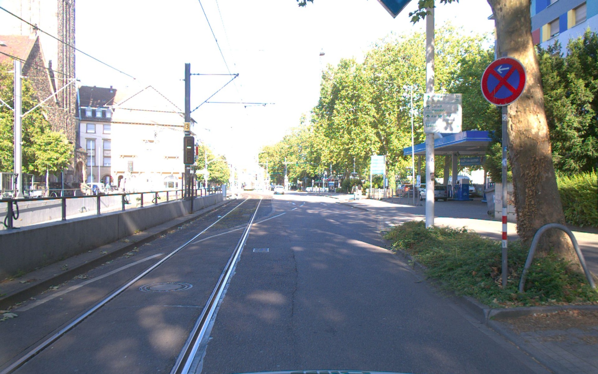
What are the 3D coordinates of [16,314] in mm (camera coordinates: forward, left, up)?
(6067, 3465, -1503)

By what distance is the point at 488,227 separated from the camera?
59.5 feet

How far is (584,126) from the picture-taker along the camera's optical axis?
1682 cm

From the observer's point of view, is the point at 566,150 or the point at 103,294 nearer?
the point at 103,294

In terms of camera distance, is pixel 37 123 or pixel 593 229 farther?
pixel 37 123

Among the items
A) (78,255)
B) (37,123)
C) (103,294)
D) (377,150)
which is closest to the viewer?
(103,294)

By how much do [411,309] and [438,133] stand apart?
25.1 ft

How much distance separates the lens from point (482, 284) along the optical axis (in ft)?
22.2

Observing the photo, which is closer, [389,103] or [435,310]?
[435,310]

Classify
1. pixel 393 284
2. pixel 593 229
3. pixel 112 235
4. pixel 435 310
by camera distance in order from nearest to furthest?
pixel 435 310 → pixel 393 284 → pixel 112 235 → pixel 593 229

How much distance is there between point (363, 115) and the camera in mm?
63944

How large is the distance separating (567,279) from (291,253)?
251 inches

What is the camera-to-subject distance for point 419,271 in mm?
9449

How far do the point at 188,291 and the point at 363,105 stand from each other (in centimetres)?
5853

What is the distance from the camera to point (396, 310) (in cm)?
646

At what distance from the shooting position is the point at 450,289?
23.6 feet

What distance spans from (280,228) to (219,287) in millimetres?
10866

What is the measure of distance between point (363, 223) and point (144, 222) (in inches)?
385

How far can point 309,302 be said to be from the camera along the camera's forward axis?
6.87m

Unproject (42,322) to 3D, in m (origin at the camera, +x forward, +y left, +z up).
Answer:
(5.84, 3.04, -1.53)

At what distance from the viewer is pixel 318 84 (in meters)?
65.2

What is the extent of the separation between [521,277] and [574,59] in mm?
13891

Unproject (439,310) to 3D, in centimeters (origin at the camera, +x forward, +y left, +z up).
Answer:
(657, -178, -157)
